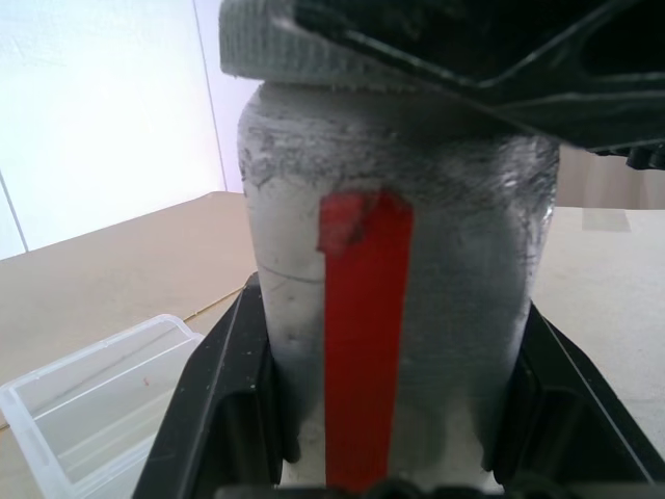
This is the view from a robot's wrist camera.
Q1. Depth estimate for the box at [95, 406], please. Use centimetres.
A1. I'd estimate 21.7 centimetres.

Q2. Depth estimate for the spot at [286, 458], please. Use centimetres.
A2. I'd estimate 7.0 centimetres.

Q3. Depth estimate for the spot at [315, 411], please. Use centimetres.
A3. I'd estimate 6.2 centimetres.

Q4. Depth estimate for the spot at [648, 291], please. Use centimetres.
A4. I'd estimate 31.2 centimetres.

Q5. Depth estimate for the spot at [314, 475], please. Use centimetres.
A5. I'd estimate 6.8 centimetres.

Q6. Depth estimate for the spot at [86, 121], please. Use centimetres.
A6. I'd estimate 62.4 centimetres.

